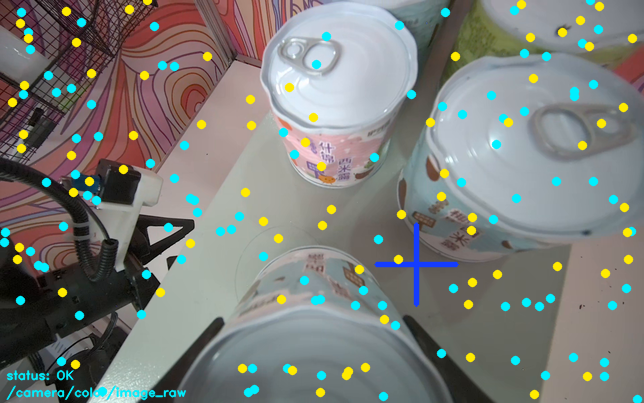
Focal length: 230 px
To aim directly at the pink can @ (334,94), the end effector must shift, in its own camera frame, up.
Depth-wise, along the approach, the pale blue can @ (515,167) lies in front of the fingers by 1.7 centimetres.
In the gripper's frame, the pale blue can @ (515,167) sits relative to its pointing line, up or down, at 6.1 centimetres up.
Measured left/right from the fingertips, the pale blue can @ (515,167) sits 7.7 centimetres to the right.
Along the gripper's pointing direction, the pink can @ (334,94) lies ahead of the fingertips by 5.3 centimetres.
